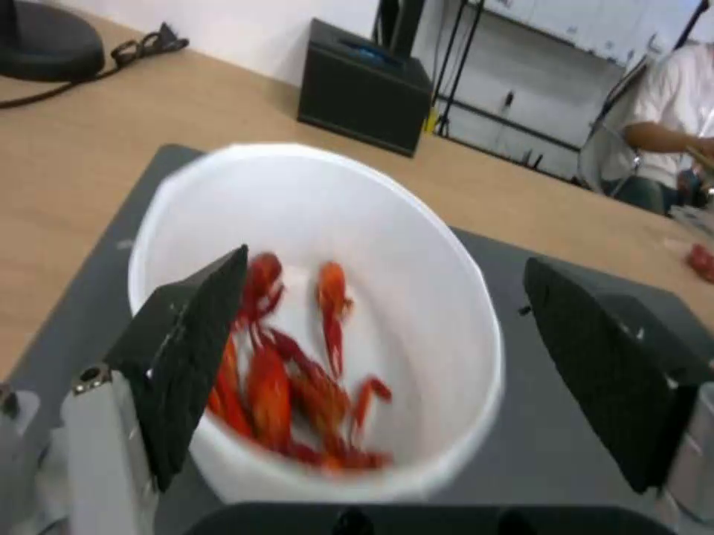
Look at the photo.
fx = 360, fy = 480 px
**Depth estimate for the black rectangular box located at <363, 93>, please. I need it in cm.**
The camera is 56 centimetres from the black rectangular box located at <363, 93>.

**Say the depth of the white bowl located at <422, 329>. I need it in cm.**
30 centimetres.

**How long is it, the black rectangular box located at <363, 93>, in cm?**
20 centimetres end to end.

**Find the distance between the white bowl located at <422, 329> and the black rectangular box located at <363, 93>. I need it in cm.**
Roughly 35 centimetres in a straight line.

